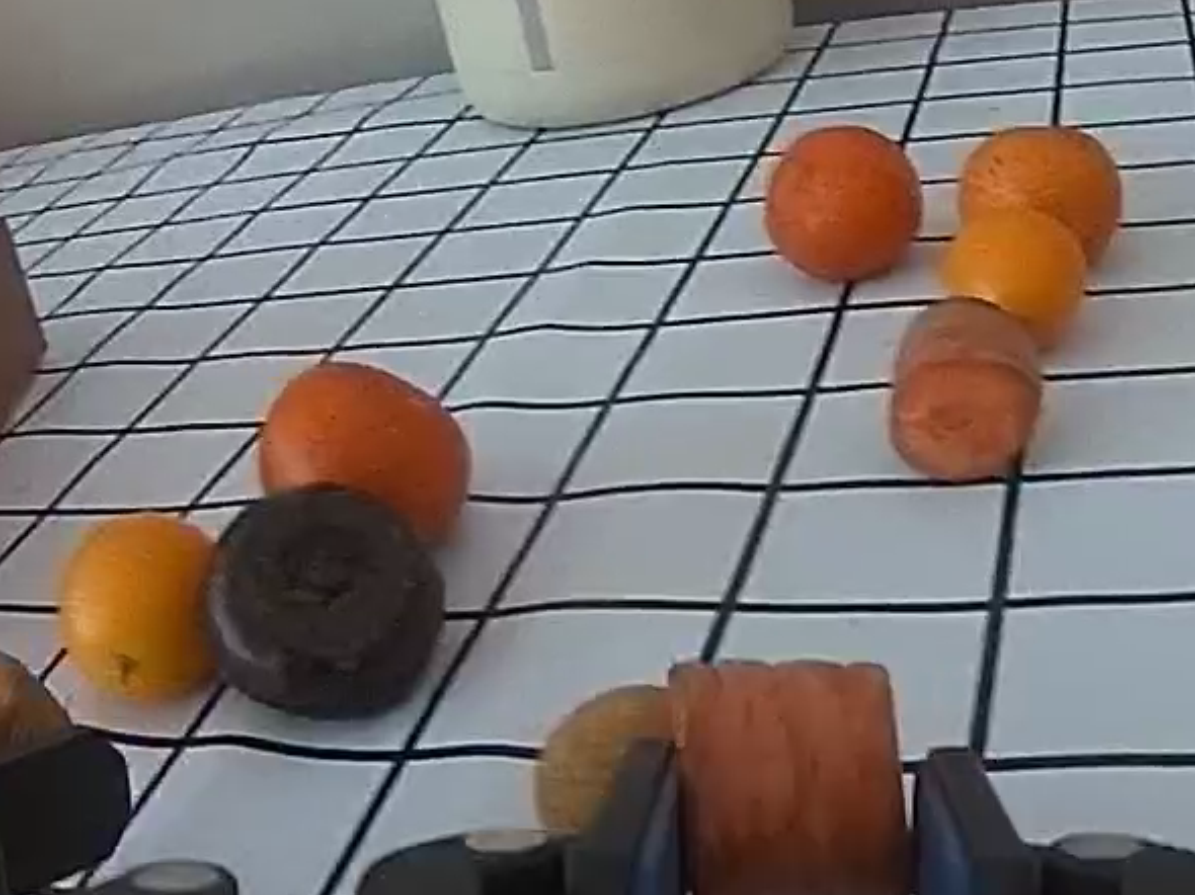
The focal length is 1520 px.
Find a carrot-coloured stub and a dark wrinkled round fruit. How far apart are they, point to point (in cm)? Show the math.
Carrot-coloured stub: pixel (967, 369), depth ≈ 27.3 cm
Dark wrinkled round fruit: pixel (327, 598), depth ≈ 24.4 cm
Offset in the image plane ≈ 11.6 cm
Depth offset = 27.3 − 24.4 = 2.9 cm
Straight-line distance = √(offset in the image plane² + depth offset²) = √(11.6² + 2.9²) = 12.0 cm
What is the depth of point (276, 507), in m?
0.254
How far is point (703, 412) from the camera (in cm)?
32.8
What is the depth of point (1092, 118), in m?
0.454
